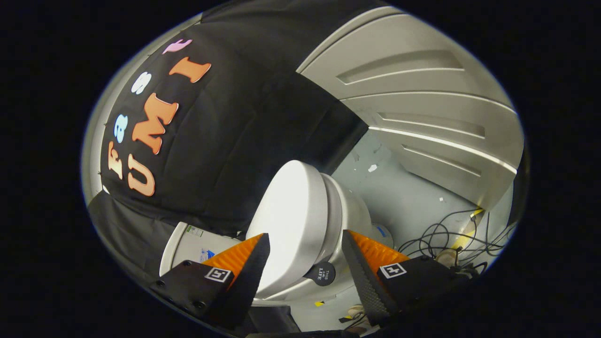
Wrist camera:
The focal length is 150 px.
nearest pick (the point at column 204, row 210, the floor @ column 404, row 197) - The floor @ column 404, row 197
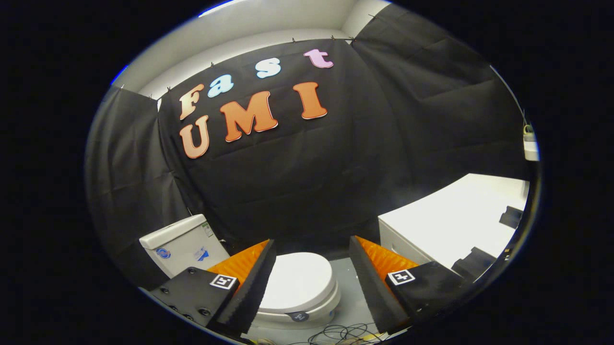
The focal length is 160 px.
nearest pick (the grey floor @ column 348, row 288, the point at column 275, row 98) - The grey floor @ column 348, row 288
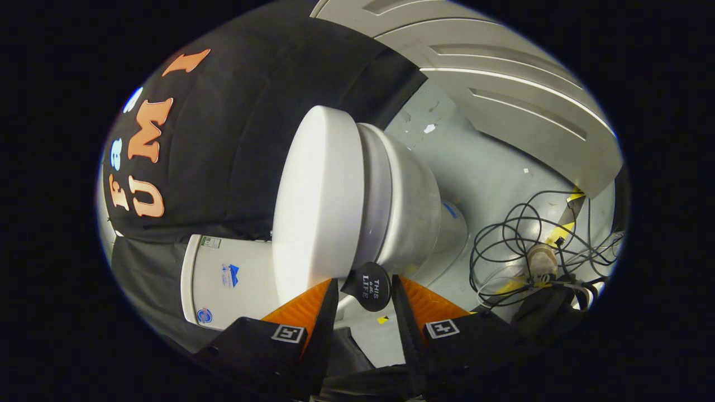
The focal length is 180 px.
nearest pick (the point at column 255, row 89, the grey floor @ column 486, row 167) - The grey floor @ column 486, row 167
